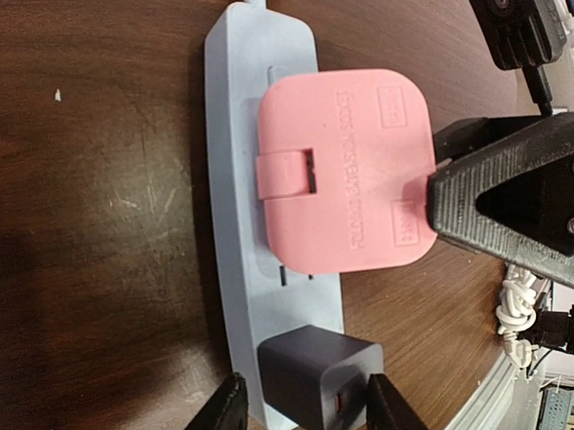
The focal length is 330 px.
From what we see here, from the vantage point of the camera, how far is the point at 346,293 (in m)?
0.173

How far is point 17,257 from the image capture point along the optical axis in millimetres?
85

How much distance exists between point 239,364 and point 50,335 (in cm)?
7.1

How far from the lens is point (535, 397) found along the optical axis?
1.687 ft

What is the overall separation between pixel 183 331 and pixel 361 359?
7.0cm

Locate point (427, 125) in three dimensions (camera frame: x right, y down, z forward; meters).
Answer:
(0.045, -0.029, 0.097)

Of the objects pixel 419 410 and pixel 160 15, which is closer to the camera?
pixel 160 15

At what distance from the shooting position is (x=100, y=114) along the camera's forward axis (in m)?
0.106

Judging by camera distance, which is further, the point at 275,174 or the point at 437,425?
the point at 437,425

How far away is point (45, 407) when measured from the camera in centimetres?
8.3

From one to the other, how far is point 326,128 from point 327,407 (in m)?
0.083

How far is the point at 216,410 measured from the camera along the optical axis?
0.070 metres

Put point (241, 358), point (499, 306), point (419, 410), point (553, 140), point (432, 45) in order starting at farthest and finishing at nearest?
point (499, 306), point (432, 45), point (419, 410), point (241, 358), point (553, 140)

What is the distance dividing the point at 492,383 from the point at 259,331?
38.1 centimetres

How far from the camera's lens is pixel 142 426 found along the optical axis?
0.103 metres

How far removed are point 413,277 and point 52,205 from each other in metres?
0.212

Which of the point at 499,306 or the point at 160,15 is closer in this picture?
the point at 160,15

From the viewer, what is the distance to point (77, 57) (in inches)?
3.91

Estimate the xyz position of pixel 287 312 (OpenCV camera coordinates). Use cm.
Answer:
(0.0, 3.5, 11.5)

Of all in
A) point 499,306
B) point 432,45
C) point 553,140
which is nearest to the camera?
point 553,140

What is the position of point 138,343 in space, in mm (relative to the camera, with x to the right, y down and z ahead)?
(-56, 48, 108)

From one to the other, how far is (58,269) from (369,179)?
0.109 metres

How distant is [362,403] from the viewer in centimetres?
8.7
